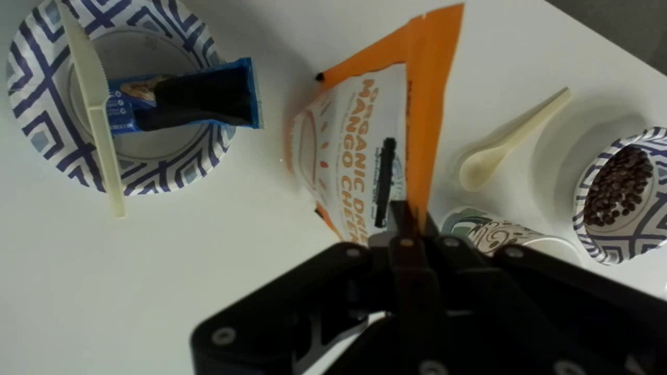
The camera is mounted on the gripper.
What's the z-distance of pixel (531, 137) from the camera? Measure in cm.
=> 40.7 centimeters.
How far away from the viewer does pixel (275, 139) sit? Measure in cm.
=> 35.0 centimeters.
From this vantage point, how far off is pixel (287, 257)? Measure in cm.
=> 38.6 centimeters.
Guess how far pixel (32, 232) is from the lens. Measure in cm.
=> 32.6 centimeters.
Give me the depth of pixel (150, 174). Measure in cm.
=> 30.7 centimeters.
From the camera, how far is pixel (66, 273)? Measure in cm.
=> 34.2 centimeters.
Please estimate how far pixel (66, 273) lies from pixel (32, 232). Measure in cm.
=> 4.5 centimeters.
